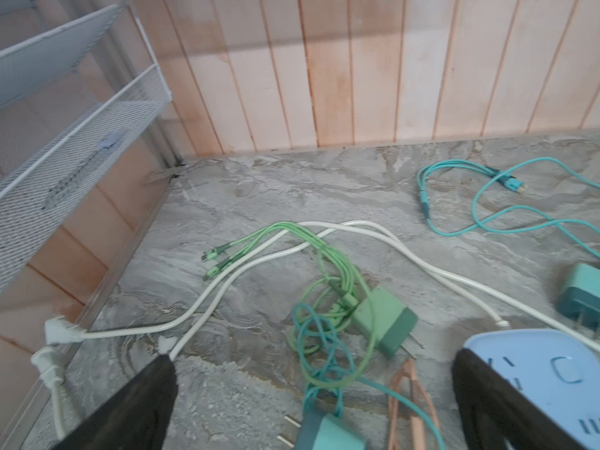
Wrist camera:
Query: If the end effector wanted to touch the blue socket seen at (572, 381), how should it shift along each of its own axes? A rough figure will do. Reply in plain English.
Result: Go 19 cm right, 11 cm down and 6 cm forward.
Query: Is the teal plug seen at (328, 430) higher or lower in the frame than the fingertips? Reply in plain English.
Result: The teal plug seen at (328, 430) is lower in the frame.
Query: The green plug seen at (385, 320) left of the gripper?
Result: no
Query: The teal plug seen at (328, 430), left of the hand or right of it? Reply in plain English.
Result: The teal plug seen at (328, 430)? right.
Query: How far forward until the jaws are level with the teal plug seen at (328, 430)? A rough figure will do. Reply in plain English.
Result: About 5 cm, forward only.
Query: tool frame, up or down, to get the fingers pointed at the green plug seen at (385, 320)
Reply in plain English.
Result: To aim directly at the green plug seen at (385, 320), the end effector must shift, in its own frame, down.
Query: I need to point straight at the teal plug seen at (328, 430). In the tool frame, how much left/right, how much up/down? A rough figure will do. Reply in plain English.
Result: The in-plane displacement from the gripper axis to the teal plug seen at (328, 430) amounts to 1 cm right and 14 cm down.
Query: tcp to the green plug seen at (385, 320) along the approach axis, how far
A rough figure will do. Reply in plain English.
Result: 12 cm from the fingertips.
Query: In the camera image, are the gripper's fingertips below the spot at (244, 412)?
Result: No.
